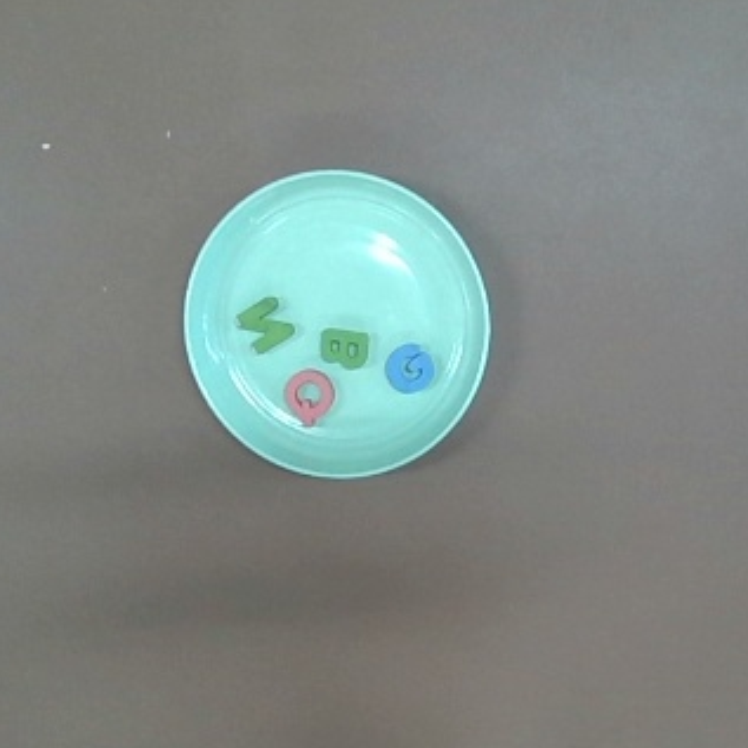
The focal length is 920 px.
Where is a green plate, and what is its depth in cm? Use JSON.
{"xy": [333, 300], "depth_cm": 60.9}
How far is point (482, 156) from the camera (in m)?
0.59
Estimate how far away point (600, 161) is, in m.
0.59
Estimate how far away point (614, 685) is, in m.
0.67
